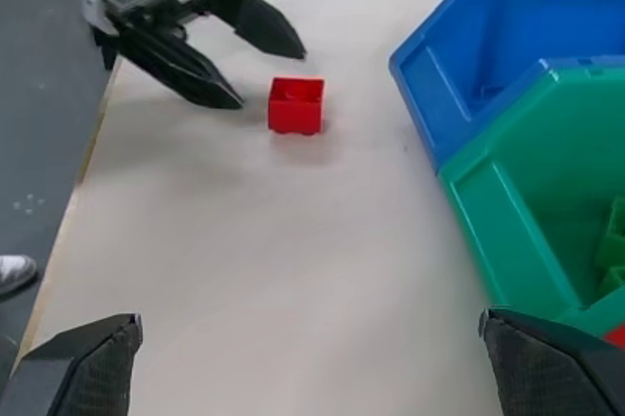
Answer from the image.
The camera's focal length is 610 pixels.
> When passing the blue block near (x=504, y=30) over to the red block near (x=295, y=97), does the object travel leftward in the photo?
yes
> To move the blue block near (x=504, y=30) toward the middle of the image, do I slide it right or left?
left
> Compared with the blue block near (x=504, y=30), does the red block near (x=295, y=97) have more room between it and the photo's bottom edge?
no
